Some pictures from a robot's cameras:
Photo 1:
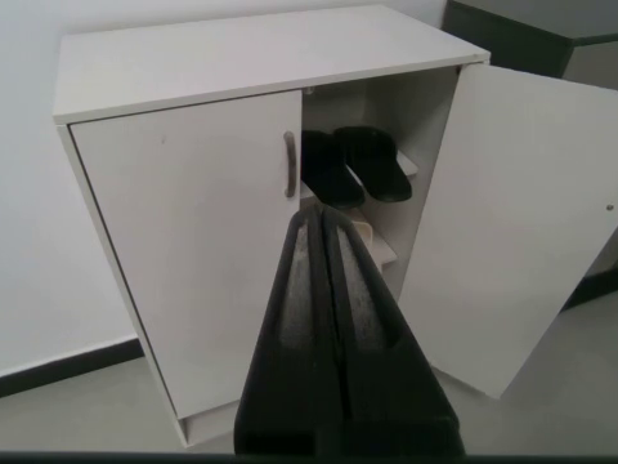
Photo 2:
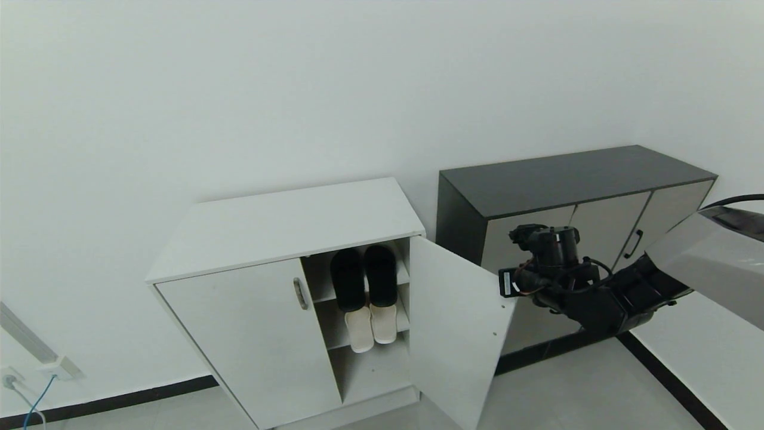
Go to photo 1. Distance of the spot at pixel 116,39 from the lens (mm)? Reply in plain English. It's 637mm away.
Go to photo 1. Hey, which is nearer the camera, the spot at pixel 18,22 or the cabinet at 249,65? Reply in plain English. Closer: the cabinet at 249,65
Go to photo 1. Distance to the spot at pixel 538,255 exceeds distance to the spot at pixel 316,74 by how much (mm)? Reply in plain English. 257mm more distance.
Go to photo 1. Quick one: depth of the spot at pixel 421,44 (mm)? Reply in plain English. 627mm, roughly.
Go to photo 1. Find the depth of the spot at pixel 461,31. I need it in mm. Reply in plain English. The depth is 894mm.
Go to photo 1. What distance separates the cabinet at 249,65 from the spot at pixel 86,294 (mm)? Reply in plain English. It's about 758mm.
